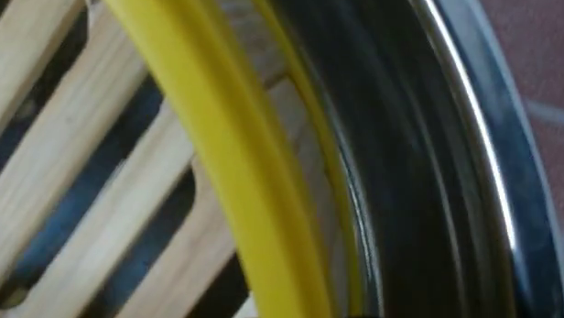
In terms of depth, which comes first from the camera: point (87,114) or point (178,5)? Answer: Point (178,5).
Which is at less depth: point (97,246) or point (248,197)? Answer: Point (248,197).
What's the z-distance of point (103,211) from the camera, in inches? Answer: About 5.9 inches.
From the camera, how far is point (24,11), in inches? Answer: About 5.7 inches.
Is point (20,299) out past 4 inches from the camera? Answer: Yes.
How much distance lies between point (20,299) and point (178,5), point to point, in inches? Answer: About 3.7 inches.
